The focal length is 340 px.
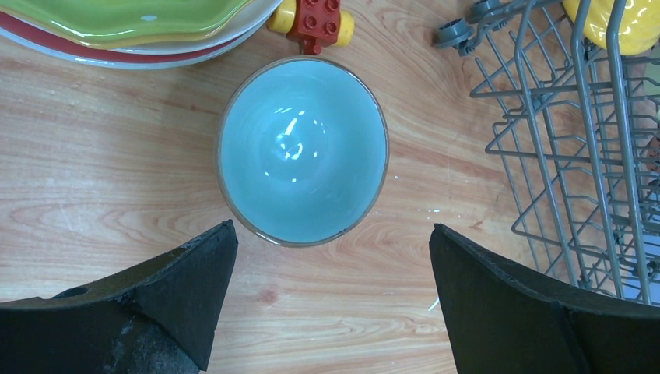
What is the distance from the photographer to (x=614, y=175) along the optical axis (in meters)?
0.492

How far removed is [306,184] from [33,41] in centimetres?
16.6

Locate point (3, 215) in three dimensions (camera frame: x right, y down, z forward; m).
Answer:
(-0.190, 0.014, 0.190)

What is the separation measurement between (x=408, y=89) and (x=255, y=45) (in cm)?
15.0

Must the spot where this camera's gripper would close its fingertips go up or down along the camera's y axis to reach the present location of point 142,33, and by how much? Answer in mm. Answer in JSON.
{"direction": "up", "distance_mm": 88}

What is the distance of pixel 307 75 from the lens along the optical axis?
21.0cm

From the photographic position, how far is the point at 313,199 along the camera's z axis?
0.245 m

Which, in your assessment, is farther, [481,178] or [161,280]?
[481,178]

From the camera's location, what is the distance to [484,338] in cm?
9.6

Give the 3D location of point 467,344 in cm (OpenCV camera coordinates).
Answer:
(4.3, 5.0, 10.8)

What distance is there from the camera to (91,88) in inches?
7.90

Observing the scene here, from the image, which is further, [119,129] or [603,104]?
[603,104]

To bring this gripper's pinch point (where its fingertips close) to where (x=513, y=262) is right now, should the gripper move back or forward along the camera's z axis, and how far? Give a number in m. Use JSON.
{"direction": "back", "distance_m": 0.050}

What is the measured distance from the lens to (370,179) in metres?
0.243

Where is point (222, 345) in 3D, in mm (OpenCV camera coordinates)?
(-90, 124, 266)

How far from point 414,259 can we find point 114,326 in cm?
32.2

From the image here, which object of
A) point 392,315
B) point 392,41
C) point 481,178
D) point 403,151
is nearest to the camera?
point 392,41

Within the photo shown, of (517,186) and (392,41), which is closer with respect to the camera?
(392,41)

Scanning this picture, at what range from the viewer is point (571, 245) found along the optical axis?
46.4 centimetres

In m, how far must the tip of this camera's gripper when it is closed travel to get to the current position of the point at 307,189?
0.103

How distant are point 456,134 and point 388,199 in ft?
0.362

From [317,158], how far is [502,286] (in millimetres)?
180

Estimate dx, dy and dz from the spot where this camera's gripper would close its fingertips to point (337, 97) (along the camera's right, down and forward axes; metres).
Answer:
(0.002, -0.081, 0.079)

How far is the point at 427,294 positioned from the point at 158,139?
309 millimetres

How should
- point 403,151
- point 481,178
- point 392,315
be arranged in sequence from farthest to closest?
point 481,178 > point 392,315 > point 403,151

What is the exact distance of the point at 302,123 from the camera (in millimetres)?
236

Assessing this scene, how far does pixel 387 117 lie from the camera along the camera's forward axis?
314 mm
